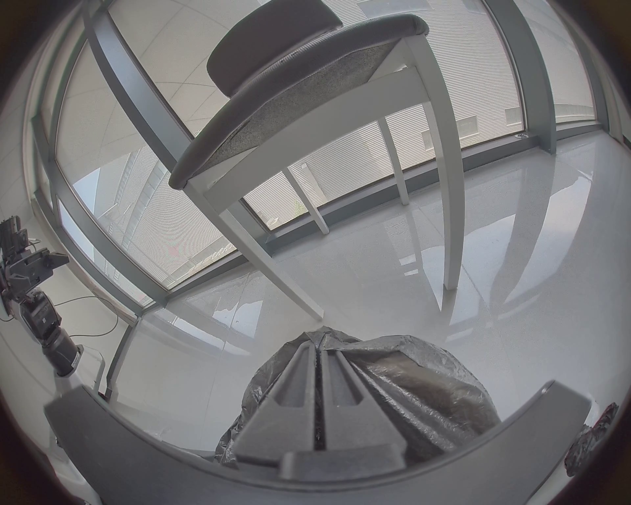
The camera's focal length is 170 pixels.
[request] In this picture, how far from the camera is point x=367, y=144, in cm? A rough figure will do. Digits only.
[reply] 54
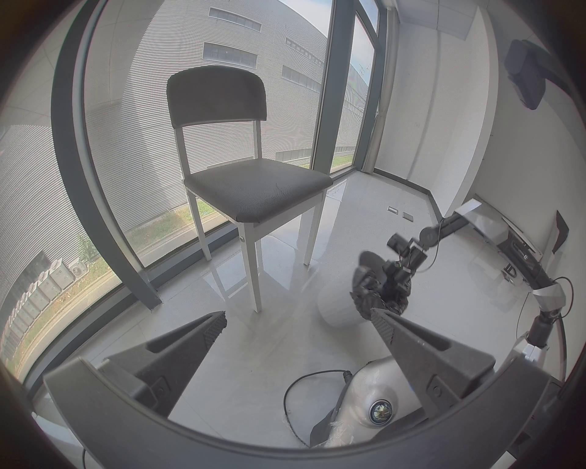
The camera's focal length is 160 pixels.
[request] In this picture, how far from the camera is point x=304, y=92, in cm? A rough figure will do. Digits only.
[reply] 88
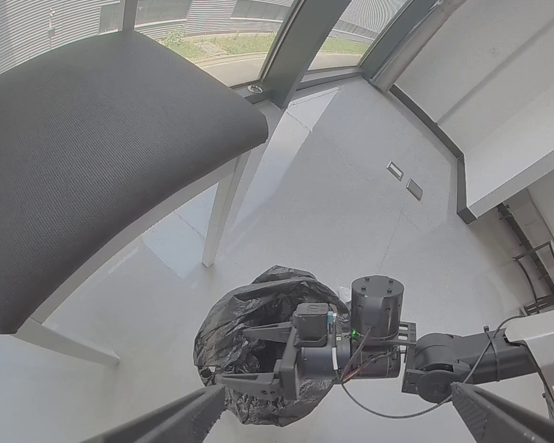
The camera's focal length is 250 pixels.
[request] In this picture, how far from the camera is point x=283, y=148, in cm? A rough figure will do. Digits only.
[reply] 105
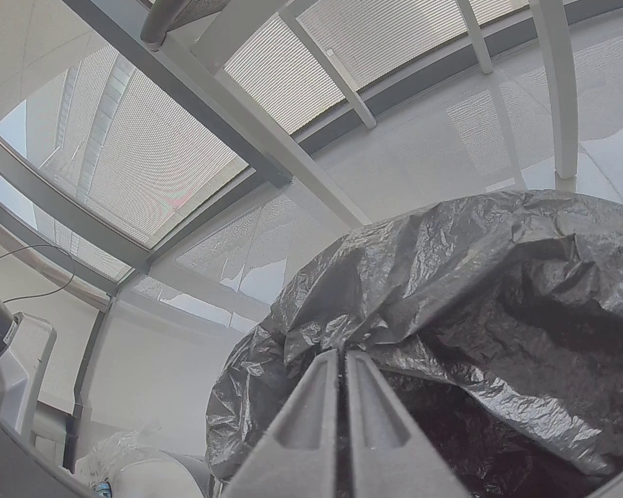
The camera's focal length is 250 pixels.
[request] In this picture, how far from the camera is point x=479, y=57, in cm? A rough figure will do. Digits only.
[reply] 39
